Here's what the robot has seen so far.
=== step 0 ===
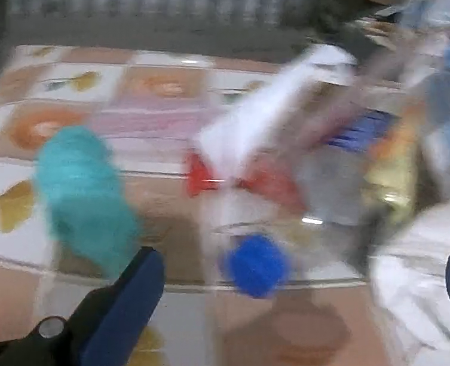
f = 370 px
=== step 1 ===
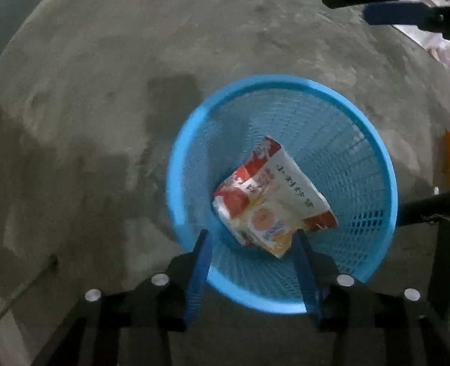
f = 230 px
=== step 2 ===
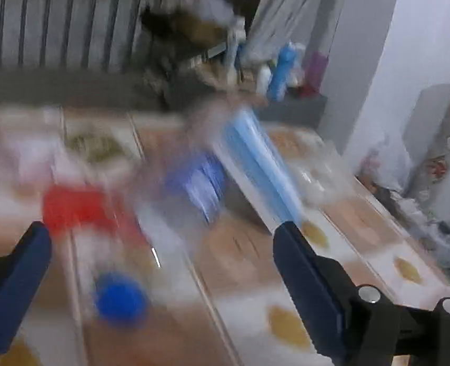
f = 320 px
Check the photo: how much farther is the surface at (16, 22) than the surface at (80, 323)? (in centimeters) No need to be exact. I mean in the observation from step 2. 129 centimeters
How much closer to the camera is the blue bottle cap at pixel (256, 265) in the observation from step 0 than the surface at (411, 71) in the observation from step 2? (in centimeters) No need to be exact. 113 centimeters
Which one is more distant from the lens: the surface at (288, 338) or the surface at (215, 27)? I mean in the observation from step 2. The surface at (215, 27)
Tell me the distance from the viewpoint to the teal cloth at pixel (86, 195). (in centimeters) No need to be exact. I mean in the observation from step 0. 17 centimeters
